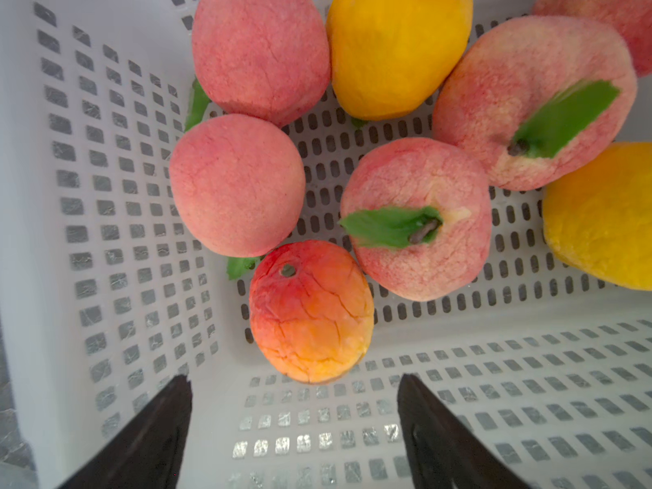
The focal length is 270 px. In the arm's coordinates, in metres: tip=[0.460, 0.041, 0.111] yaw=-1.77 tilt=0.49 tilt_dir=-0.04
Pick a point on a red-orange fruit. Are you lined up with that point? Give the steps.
Red-orange fruit: pixel (311, 313)
Spot straight below the gripper: (298, 364)
Error right in the image ≈ 0.006 m
Error up in the image ≈ 0.022 m
Image right, in the arm's axes = (cos(yaw), sin(yaw)) = (cos(-1.77), sin(-1.77)) = (-0.198, -0.980)
Image up, in the arm's axes = (-sin(yaw), cos(yaw)) = (0.980, -0.198)
Move = error right × image right + error up × image up = 0.006 × (-0.198, -0.980) + 0.022 × (0.980, -0.198) = (0.020, -0.010) m
New position = tip + move = (0.460, 0.041) + (0.020, -0.010) = (0.480, 0.031) m
Length of the move = √(0.020² + (-0.010)²) = 0.022 m
Lined up (within 0.02 m)? 0.022 ≥ 0.02, so no
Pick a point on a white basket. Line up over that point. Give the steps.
White basket: pixel (26, 211)
Spot straight below the gripper: (298, 364)
Error right in the image ≈ -0.094 m
Error up in the image ≈ 0.058 m
Image right, in the arm's axes = (cos(yaw), sin(yaw)) = (cos(-1.77), sin(-1.77)) = (-0.198, -0.980)
Image up, in the arm's axes = (-sin(yaw), cos(yaw)) = (0.980, -0.198)
Move = error right × image right + error up × image up = -0.094 × (-0.198, -0.980) + 0.058 × (0.980, -0.198) = (0.075, 0.081) m
New position = tip + move = (0.460, 0.041) + (0.075, 0.081) = (0.535, 0.122) m
Length of the move = √(0.075² + 0.081²) = 0.110 m
Lined up before moving (within 0.02 m)? 0.110 ≥ 0.02, so no
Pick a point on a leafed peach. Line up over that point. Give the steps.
Leafed peach: pixel (416, 219)
Spot straight below the gripper: (298, 364)
Error right in the image ≈ 0.049 m
Error up in the image ≈ 0.059 m
Image right, in the arm's axes = (cos(yaw), sin(yaw)) = (cos(-1.77), sin(-1.77)) = (-0.198, -0.980)
Image up, in the arm's axes = (-sin(yaw), cos(yaw)) = (0.980, -0.198)
Move = error right × image right + error up × image up = 0.049 × (-0.198, -0.980) + 0.059 × (0.980, -0.198) = (0.048, -0.060) m
New position = tip + move = (0.460, 0.041) + (0.048, -0.060) = (0.508, -0.019) m
Length of the move = √(0.048² + (-0.060)²) = 0.077 m
Lined up before moving (within 0.02 m)? 0.077 ≥ 0.02, so no
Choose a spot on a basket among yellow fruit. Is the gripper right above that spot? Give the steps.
Basket among yellow fruit: pixel (394, 51)
Spot straight below the gripper: (298, 364)
Error right in the image ≈ 0.041 m
Error up in the image ≈ 0.128 m
Image right, in the arm's axes = (cos(yaw), sin(yaw)) = (cos(-1.77), sin(-1.77)) = (-0.198, -0.980)
Image up, in the arm's axes = (-sin(yaw), cos(yaw)) = (0.980, -0.198)
Move = error right × image right + error up × image up = 0.041 × (-0.198, -0.980) + 0.128 × (0.980, -0.198) = (0.117, -0.066) m
New position = tip + move = (0.460, 0.041) + (0.117, -0.066) = (0.577, -0.025) m
Length of the move = √(0.117² + (-0.066)²) = 0.134 m
Lined up (within 0.02 m)? 0.134 ≥ 0.02, so no
